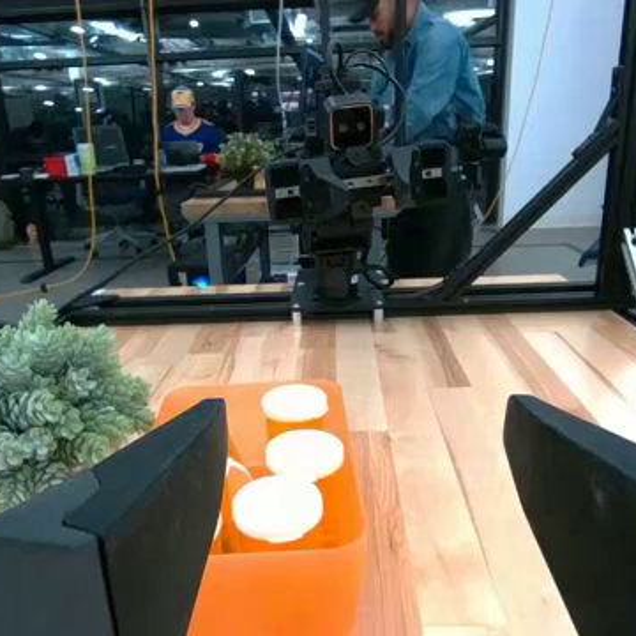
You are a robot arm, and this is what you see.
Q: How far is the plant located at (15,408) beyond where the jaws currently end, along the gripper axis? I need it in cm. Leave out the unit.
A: 17.7
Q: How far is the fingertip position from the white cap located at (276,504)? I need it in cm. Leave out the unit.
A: 19.8
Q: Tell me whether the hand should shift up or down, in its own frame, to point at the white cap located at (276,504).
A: down
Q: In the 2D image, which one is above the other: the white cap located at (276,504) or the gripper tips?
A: the gripper tips
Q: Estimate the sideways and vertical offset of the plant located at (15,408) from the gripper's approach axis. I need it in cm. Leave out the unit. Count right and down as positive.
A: (-17.5, 9.2)
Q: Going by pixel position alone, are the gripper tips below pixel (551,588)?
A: no
